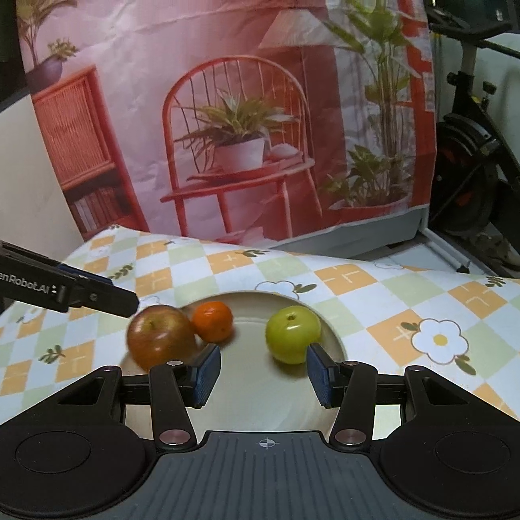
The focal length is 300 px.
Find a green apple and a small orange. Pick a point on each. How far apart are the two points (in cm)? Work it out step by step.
Green apple: at (293, 327), depth ≈ 22.9 cm
Small orange: at (211, 318), depth ≈ 26.3 cm
Offset in the image plane ≈ 6.9 cm
Depth offset = 26.3 - 22.9 = 3.4 cm
Straight-line distance = sqrt(offset in the image plane^2 + depth offset^2) = sqrt(6.9^2 + 3.4^2) = 7.7 cm
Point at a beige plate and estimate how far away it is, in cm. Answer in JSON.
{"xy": [258, 394], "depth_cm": 22.7}
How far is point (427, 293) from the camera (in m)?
0.289
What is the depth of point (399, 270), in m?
0.336
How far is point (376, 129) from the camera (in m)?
0.831
